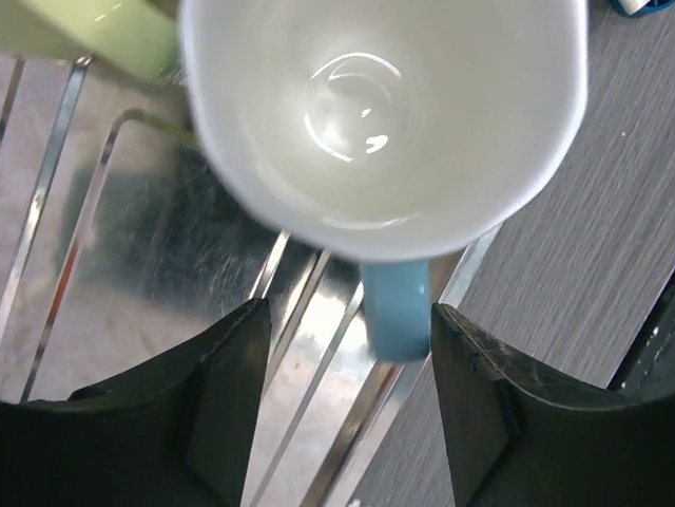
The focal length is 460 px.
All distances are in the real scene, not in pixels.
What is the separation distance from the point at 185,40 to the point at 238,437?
0.292 feet

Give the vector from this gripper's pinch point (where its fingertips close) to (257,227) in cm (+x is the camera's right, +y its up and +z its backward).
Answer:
(-4.0, 3.1, -6.3)

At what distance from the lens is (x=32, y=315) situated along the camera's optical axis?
0.222 meters

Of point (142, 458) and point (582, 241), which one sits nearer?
point (142, 458)

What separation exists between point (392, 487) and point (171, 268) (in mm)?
166

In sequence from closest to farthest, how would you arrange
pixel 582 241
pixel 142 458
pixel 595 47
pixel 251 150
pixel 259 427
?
1. pixel 142 458
2. pixel 251 150
3. pixel 595 47
4. pixel 582 241
5. pixel 259 427

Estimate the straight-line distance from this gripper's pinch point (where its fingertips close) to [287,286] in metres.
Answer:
0.075

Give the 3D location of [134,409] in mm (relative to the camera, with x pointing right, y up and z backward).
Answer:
(-27, -21, -62)

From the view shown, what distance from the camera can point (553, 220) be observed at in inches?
8.37

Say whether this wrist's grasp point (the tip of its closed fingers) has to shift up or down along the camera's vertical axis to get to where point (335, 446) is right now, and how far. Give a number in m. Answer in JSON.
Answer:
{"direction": "down", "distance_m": 0.083}

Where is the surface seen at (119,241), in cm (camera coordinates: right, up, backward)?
(-10.0, 0.6, -21.4)

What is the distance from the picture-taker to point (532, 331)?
0.226 meters

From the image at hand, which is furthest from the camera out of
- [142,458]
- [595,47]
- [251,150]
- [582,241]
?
[582,241]

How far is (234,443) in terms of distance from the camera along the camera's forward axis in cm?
10.8

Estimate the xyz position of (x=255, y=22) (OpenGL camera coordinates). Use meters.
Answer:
(-0.017, 0.047, -0.094)

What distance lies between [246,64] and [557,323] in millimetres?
199

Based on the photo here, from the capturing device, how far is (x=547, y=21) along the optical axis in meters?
0.091

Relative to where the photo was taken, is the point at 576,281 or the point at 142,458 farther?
the point at 576,281

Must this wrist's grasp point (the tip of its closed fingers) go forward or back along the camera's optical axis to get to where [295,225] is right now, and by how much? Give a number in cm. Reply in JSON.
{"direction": "back", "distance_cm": 5.3}

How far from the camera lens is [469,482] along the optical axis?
3.84 inches

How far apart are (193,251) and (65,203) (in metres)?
0.060

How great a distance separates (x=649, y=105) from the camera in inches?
7.86

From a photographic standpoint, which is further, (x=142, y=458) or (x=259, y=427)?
(x=259, y=427)

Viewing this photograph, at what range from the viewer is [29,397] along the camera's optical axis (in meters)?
0.233

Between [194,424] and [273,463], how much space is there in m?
0.181

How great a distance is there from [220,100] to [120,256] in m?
0.150

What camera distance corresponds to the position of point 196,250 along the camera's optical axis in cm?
21.5
